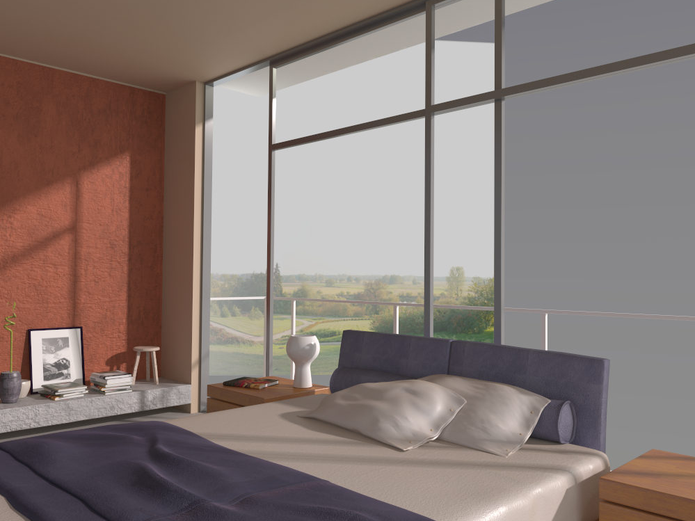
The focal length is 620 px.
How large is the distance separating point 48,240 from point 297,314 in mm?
17469

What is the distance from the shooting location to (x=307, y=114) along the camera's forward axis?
23.0 m

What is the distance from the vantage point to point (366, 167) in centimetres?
2317

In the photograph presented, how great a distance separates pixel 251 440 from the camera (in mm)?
2735

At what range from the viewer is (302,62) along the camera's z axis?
5361 mm

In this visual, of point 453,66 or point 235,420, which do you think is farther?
point 453,66

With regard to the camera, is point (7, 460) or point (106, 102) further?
point (106, 102)

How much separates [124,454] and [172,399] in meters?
3.41

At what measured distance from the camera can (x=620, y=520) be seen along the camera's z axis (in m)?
2.23

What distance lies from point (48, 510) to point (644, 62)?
10.5 feet

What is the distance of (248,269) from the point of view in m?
22.6

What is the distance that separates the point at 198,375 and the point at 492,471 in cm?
406

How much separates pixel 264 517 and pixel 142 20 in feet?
12.8

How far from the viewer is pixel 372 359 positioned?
3.74 meters

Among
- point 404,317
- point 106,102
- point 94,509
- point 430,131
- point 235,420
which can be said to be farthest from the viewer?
point 404,317

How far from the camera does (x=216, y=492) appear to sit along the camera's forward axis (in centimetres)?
199

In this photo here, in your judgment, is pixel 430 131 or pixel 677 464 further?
pixel 430 131

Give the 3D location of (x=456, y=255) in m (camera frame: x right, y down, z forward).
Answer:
(4.12, -0.18, 23.44)

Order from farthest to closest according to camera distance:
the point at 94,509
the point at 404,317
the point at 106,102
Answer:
the point at 404,317 > the point at 106,102 > the point at 94,509

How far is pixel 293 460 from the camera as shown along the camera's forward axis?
2452 mm

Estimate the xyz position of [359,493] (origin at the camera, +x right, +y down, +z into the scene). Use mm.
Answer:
(40, 782, 2072)

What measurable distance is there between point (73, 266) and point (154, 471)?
404 centimetres

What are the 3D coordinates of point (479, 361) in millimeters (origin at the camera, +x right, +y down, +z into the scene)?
(690, 526, 3223)
